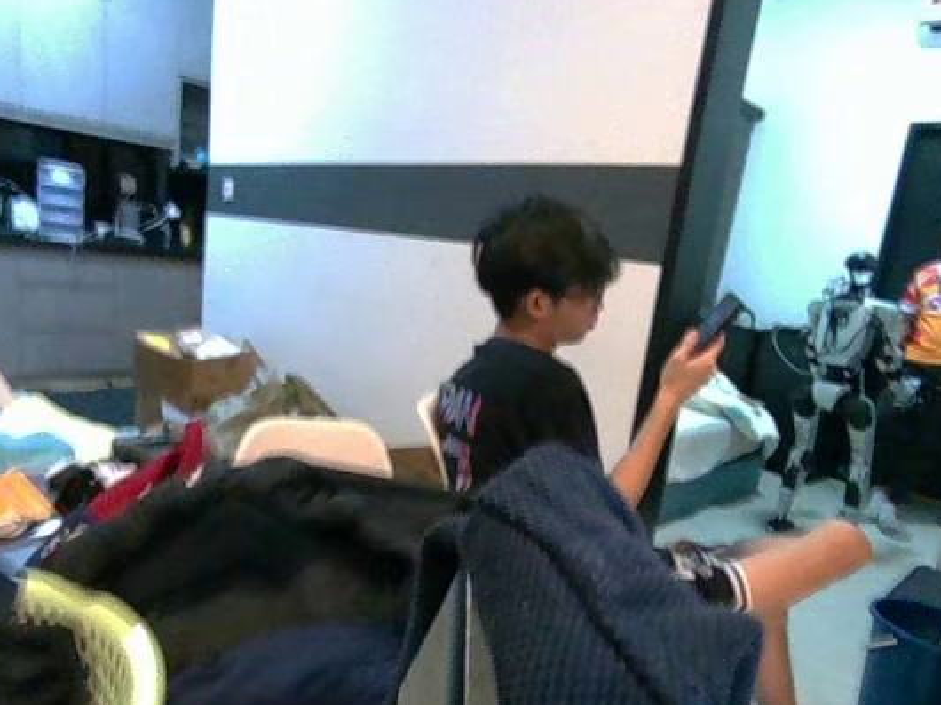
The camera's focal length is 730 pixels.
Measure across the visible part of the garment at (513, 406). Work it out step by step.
Real span ≈ 26.0 cm
Endpoints: (438, 424), (585, 390)
Span in pixels = √((585 − 438)² + (424 − 390)²) = 151 px
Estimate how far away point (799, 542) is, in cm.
131.8
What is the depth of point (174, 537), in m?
0.51
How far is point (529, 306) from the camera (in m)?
1.23
